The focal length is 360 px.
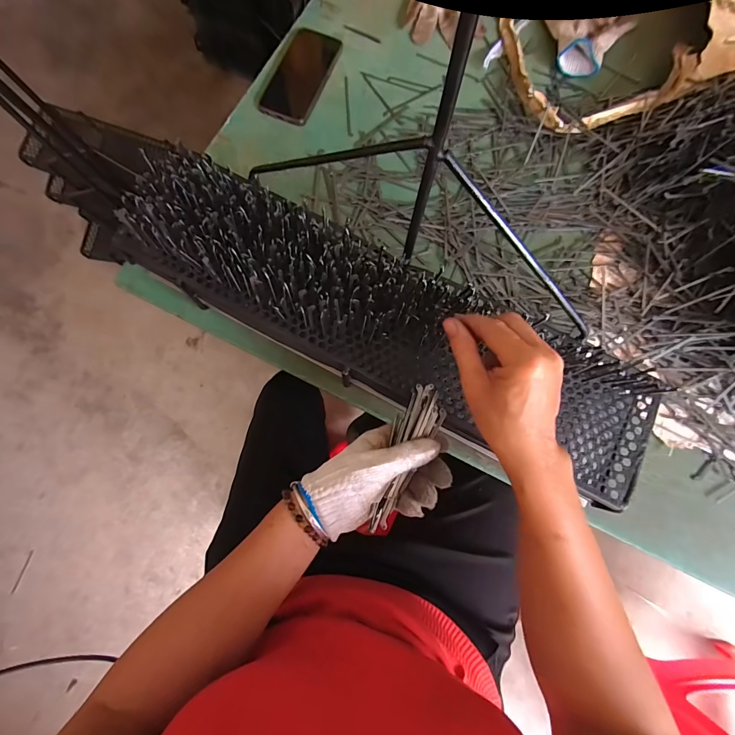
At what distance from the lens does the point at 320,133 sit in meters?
0.547

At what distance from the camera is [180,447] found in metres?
1.050

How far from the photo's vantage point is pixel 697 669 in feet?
2.906

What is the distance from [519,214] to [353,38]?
40.0 centimetres

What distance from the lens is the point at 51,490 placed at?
1.038m

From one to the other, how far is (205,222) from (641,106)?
62.7cm

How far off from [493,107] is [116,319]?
1.124 meters

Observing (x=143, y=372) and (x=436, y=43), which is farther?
(x=143, y=372)

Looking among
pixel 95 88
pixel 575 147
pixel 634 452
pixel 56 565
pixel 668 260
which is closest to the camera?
pixel 634 452

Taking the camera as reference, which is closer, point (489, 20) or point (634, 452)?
point (634, 452)

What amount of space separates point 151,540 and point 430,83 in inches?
48.92

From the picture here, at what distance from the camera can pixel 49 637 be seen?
0.945 m

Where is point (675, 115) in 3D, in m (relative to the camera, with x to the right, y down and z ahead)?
(0.437, -0.358, 0.513)

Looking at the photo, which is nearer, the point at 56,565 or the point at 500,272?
the point at 500,272

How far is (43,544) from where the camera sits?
1.006 metres

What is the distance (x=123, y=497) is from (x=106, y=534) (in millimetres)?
108

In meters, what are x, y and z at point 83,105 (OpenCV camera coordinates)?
(-1.051, -0.973, 1.342)

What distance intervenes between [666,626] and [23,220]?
7.382ft

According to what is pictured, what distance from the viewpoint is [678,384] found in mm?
469

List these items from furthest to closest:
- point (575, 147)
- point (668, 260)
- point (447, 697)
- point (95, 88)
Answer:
point (95, 88) → point (575, 147) → point (668, 260) → point (447, 697)

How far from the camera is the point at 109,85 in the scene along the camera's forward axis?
1.336 m

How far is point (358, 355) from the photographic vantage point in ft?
1.224

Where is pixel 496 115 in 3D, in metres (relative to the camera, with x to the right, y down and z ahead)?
(0.197, -0.386, 0.555)
